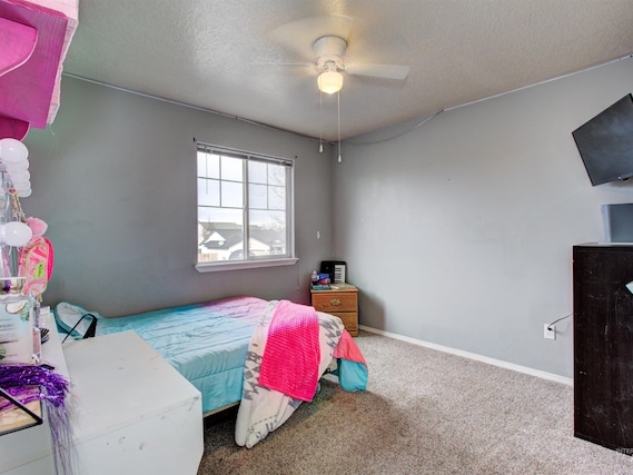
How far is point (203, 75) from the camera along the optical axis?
251 centimetres

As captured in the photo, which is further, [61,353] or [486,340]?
[486,340]

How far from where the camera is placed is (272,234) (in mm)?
3892

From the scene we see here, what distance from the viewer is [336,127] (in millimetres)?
3816

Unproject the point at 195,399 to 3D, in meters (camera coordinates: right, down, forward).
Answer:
(-0.33, 0.45, 0.91)

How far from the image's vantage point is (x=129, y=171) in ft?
9.16

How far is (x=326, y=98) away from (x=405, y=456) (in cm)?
272

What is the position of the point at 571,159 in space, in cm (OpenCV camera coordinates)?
(195, -60, 257)

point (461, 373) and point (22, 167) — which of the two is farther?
point (461, 373)

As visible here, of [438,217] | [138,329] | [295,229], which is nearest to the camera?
[138,329]

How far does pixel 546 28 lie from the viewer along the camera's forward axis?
6.49 feet

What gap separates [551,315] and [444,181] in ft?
4.83

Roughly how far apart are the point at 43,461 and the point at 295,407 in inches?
60.8

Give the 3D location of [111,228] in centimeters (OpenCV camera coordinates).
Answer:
(-167, -7, 270)

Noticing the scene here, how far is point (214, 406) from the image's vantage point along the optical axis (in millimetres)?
1831

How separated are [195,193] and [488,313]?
2940 mm

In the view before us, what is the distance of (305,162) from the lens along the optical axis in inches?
162

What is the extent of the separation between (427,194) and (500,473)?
95.6 inches

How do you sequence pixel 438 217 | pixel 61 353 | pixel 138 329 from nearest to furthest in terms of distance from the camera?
pixel 61 353 → pixel 138 329 → pixel 438 217

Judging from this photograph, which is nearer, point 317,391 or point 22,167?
point 22,167

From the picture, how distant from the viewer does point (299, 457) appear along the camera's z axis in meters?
1.77

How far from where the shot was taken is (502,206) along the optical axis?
295 cm

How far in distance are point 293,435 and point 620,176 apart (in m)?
2.60
